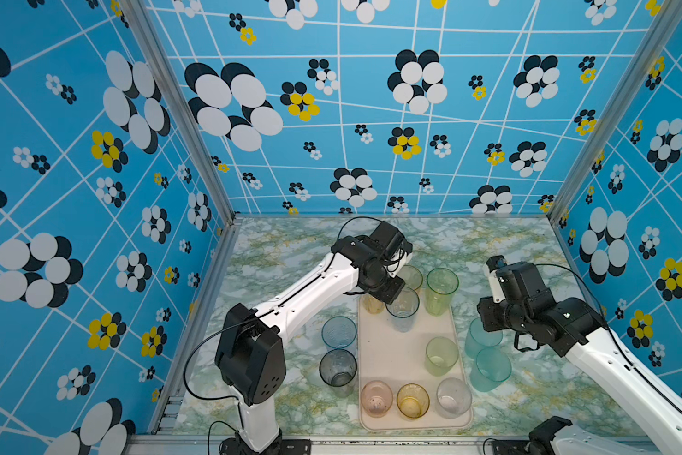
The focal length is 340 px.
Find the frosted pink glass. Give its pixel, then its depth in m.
(376, 397), 0.831 m
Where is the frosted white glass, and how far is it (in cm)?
(453, 399), 82.4 cm
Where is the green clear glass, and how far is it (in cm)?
(450, 282), 90.7 cm
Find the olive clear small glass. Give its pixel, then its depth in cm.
(413, 401), 82.6 cm
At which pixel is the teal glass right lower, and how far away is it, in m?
(489, 371), 0.866 m
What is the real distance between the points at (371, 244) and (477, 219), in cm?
69.5
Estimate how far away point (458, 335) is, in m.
0.93
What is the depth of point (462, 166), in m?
1.11
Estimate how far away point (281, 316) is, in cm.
48.6
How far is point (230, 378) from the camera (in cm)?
50.1
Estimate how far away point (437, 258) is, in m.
1.11
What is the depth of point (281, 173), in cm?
114.1
